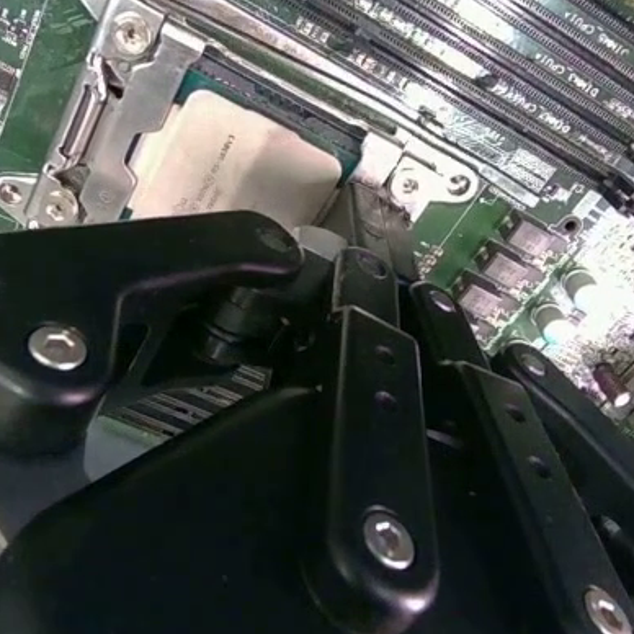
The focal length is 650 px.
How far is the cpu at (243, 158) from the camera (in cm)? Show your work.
Physical size ≈ 4.6 cm
Endpoints: (139, 151), (341, 166)
Size in pixels = √((341 − 139)² + (166 − 151)²) = 203 px
Depth = focal length × physical size / size in pixels = 650 × 4.6 / 203 = 14.7 cm
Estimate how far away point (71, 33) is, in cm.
14.1
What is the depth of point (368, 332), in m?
0.10
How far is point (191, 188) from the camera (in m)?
0.15
